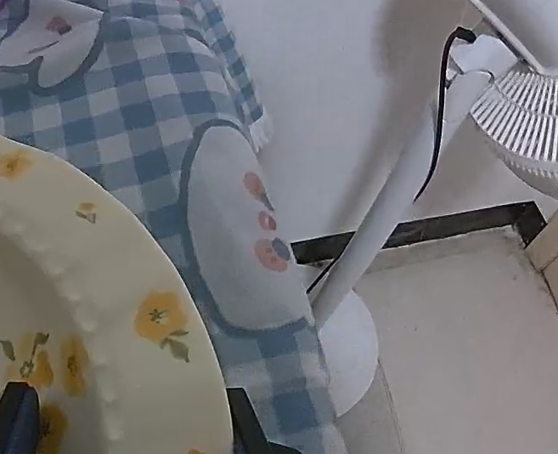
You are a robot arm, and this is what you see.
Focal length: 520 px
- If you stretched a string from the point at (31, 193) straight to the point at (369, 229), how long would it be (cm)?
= 53.7
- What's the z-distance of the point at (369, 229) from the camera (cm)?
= 63.5
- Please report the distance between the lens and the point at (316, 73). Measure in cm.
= 61.7
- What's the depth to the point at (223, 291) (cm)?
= 19.9
